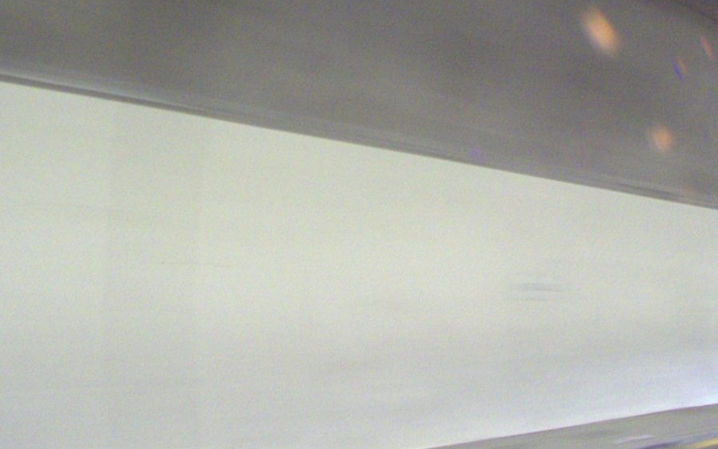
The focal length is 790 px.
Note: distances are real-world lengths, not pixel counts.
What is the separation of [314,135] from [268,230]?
955mm

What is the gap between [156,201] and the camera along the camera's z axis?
21.8 feet

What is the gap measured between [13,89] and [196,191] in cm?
163

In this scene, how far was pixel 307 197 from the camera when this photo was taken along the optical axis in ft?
24.9

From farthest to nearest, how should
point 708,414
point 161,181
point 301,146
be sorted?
point 708,414 → point 301,146 → point 161,181

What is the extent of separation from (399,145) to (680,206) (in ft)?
18.6

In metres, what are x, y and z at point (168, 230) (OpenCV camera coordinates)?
(-1.61, 0.05, 6.73)

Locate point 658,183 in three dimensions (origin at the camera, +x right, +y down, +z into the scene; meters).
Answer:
(4.19, -0.54, 11.18)

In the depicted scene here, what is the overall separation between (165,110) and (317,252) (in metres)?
1.98

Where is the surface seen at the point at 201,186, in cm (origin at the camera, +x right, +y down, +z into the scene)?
(-136, -30, 689)

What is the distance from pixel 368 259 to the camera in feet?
26.6

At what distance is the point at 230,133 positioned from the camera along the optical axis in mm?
6958

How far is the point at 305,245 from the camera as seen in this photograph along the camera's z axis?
7.62 m

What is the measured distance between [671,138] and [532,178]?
2.67 meters

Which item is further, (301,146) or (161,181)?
(301,146)

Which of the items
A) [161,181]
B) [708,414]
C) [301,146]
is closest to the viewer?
[161,181]

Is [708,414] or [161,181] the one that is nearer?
[161,181]

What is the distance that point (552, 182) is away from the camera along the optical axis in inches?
384

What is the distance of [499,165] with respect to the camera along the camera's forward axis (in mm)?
9074

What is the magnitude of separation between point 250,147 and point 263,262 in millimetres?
1006

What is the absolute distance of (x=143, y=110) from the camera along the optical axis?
6.43 metres

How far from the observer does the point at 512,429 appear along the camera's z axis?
29.6 feet
